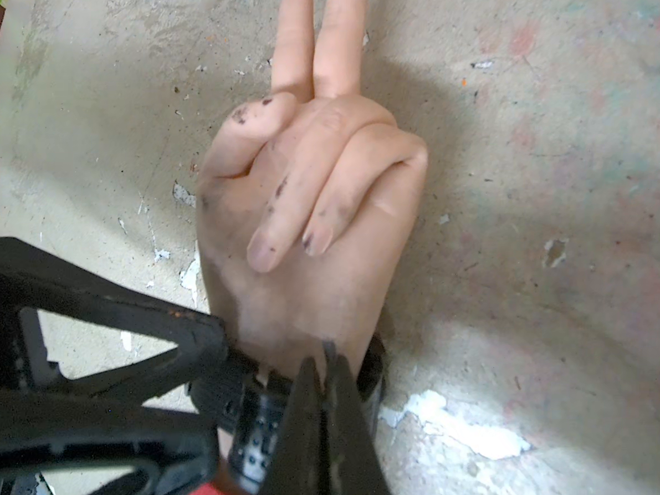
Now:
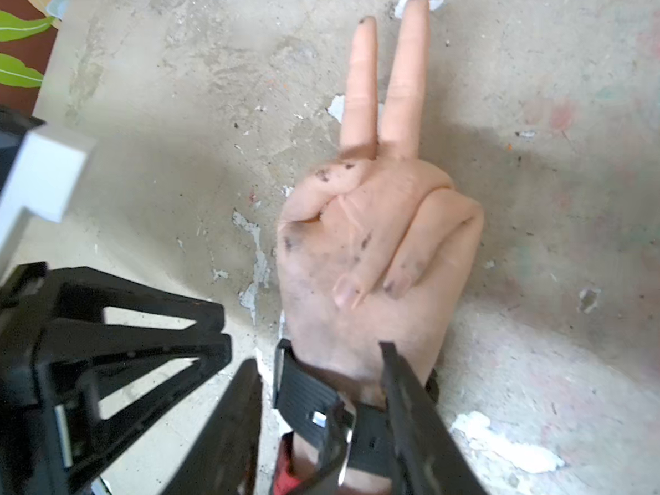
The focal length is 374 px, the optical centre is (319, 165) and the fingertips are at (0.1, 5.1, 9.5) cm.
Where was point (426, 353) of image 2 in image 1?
[358, 321]
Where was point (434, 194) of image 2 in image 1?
[366, 129]
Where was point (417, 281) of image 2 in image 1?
[341, 233]
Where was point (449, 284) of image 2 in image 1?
[385, 237]
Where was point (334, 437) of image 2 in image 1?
[244, 429]
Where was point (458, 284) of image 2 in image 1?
[397, 238]
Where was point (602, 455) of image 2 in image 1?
[573, 434]
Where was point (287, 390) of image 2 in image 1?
[203, 382]
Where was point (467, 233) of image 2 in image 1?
[406, 176]
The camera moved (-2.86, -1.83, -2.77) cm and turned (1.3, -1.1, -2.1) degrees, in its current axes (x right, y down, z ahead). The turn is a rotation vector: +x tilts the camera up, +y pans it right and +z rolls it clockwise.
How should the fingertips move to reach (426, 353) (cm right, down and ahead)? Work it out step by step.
Match in image 1: (358, 321)
Lens distortion: small
Corrected for the turn = (358, 321) rotated by (-1.3, 1.1, 2.1) degrees = (360, 333)
Parallax in x = 360 - 426 = -66 px
Pixels from centre = 360 - 319 = 41 px
Depth = (focal length * move right - pixels from centre * move ahead) / parallax = (374 * (-2.86) - 41 * (-2.77)) / (-66) = (-1069.64 - (-113.57)) / (-66) = -956.07 / (-66) = 14.5 cm
Right of the camera ~ 4.2 cm
Down from the camera ~ 6.8 cm
Offset = (right, down, depth) - fingertips = (4.2, 6.8, 14.5) - (0.1, 5.1, 9.5) = (4.1, 1.7, 5.0) cm
If I closed now, would that point be between the fingertips? no
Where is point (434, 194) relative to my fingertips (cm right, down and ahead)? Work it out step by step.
Match in image 1: (366, 129)
Lens distortion: small
Corrected for the turn = (366, 129) rotated by (-1.3, 1.1, 2.1) degrees = (374, 139)
Parallax in x = 374 - 434 = -60 px
Pixels from centre = 374 - 319 = 55 px
Depth = (focal length * move right - pixels from centre * move ahead) / parallax = (374 * (-2.86) - 55 * (-2.77)) / (-60) = (-1069.64 - (-152.35)) / (-60) = -917.29 / (-60) = 15.3 cm
Right of the camera = (x - centre x) * depth / focal length = (434 - 319) * 15.3 / 374 = 4.7 cm
Down from the camera = (y - centre y) * depth / focal length = (194 - 165) * 15.3 / 374 = 1.2 cm
Offset = (right, down, depth) - fingertips = (4.7, 1.2, 15.3) - (0.1, 5.1, 9.5) = (4.6, -3.9, 5.8) cm
If I closed now, would that point be between the fingertips? no
